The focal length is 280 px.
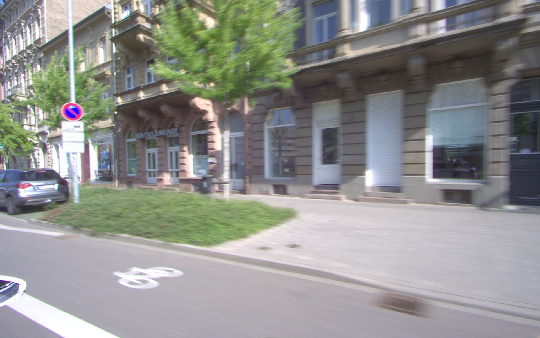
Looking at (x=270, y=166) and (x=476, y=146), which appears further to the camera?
(x=270, y=166)

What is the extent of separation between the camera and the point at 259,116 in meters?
12.9

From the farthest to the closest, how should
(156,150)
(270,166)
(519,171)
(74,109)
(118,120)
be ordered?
(118,120)
(156,150)
(270,166)
(74,109)
(519,171)

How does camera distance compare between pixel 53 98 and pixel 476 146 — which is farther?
pixel 53 98

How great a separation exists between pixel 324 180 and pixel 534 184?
21.8 ft

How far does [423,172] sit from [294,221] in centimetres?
500

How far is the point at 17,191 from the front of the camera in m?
9.86

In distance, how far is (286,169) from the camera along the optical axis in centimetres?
1528

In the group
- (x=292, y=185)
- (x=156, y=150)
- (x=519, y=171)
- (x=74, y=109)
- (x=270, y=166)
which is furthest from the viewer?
(x=156, y=150)

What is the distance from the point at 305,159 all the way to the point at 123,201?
7006 millimetres

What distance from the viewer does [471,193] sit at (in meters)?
8.76

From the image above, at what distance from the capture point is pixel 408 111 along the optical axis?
948cm

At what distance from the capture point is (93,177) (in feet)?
72.8

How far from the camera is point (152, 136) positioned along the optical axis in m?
18.0

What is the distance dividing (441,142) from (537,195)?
2993 millimetres

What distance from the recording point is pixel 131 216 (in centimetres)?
691

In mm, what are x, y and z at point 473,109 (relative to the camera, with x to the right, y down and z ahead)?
(6512, -1977, 8835)

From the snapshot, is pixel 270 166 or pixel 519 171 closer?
pixel 519 171

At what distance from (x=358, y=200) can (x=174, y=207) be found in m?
6.47

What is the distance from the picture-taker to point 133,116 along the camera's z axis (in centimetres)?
1776

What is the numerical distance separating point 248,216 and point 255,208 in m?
0.69

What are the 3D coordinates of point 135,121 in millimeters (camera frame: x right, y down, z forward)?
(-8748, -3296, 17956)

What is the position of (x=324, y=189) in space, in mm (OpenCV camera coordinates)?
(2239, 618, 11496)
